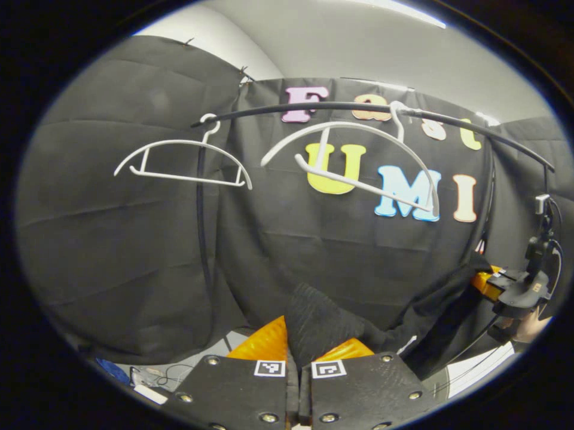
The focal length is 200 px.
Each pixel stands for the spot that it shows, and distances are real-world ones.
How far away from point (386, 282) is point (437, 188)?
31.71 inches

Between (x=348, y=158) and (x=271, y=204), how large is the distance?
62.9 cm

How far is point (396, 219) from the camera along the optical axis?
106.0 cm

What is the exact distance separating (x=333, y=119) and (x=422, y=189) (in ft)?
2.78

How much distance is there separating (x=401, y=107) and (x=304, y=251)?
3.588 feet

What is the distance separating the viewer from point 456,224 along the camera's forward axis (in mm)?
928

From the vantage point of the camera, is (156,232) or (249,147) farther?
(249,147)

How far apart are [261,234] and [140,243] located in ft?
2.62

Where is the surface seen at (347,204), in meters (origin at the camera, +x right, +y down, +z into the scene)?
(0.379, -0.075, 1.150)

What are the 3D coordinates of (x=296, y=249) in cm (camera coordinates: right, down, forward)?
(6.0, 25.8, 124.0)

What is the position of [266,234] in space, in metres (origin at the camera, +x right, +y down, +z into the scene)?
(-0.142, 0.151, 1.298)

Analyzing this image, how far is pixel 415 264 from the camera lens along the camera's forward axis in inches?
39.89

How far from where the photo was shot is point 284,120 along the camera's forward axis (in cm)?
132.7

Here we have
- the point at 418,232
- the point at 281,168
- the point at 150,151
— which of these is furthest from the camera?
the point at 281,168

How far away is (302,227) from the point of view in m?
1.23

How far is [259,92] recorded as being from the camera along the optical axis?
4.568 ft

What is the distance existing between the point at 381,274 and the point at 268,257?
78.3 centimetres

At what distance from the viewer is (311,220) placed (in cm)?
121.9

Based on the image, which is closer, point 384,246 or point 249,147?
point 384,246

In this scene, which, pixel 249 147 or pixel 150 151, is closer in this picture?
pixel 150 151

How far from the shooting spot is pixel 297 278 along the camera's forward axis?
123.1 centimetres

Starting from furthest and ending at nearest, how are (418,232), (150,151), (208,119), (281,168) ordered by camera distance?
(281,168) > (418,232) > (150,151) > (208,119)

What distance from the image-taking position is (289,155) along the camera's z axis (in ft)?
4.21
